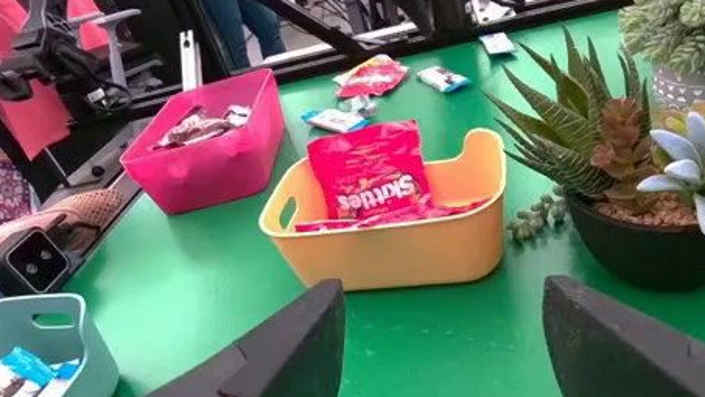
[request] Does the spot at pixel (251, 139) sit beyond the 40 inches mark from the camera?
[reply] no
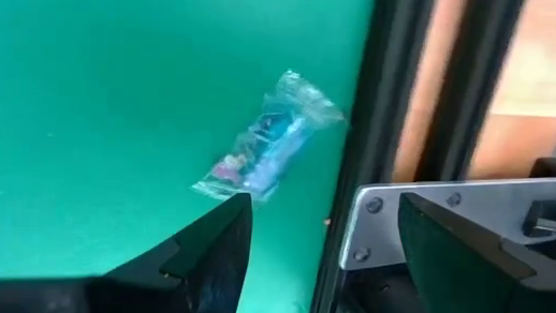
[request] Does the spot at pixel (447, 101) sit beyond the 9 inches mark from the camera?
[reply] no
